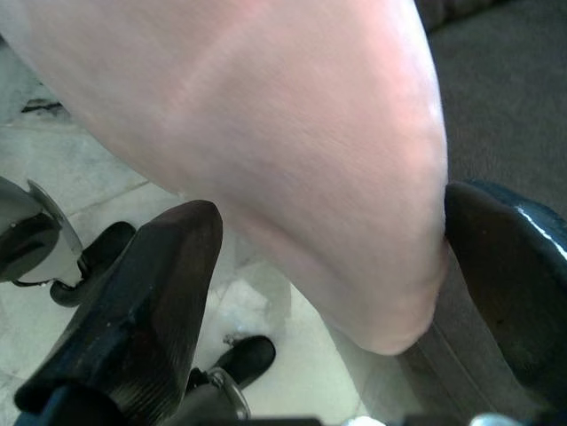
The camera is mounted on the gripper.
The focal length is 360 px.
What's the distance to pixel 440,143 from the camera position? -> 7.8 centimeters
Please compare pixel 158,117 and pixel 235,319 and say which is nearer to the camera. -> pixel 158,117
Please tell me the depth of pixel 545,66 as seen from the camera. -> 32.7 centimeters
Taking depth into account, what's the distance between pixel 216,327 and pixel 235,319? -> 3.8 centimeters
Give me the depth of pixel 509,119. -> 31.7 centimeters
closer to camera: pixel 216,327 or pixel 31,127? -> pixel 216,327
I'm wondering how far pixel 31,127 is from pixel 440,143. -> 93.5 centimeters
